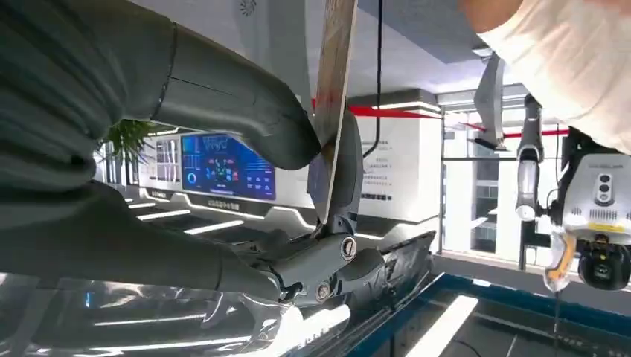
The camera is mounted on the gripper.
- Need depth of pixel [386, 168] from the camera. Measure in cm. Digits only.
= 528.5
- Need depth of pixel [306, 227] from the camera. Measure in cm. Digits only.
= 656.3
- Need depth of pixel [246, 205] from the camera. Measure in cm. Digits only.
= 742.0
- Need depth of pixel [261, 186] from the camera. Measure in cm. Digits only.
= 718.9
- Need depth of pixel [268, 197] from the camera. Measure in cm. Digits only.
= 711.8
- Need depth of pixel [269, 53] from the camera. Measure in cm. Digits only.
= 110.8
